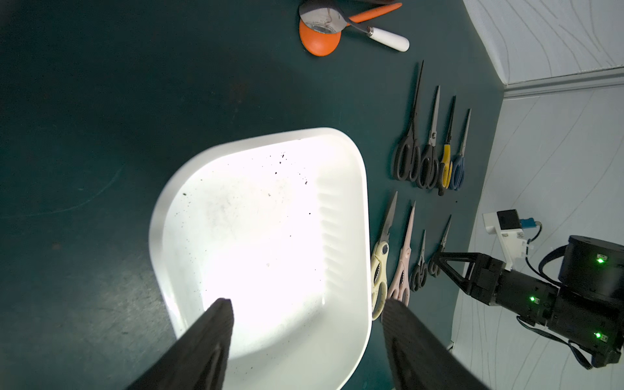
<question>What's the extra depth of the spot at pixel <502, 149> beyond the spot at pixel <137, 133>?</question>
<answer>44.2 centimetres</answer>
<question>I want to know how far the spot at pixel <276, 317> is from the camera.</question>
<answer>23.2 centimetres</answer>
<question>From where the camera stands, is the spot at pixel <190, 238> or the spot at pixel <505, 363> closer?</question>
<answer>The spot at pixel <190, 238></answer>
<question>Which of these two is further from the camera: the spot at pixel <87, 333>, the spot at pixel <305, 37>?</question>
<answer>The spot at pixel <305, 37></answer>
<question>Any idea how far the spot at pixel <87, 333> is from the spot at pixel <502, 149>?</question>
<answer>82.2 centimetres</answer>
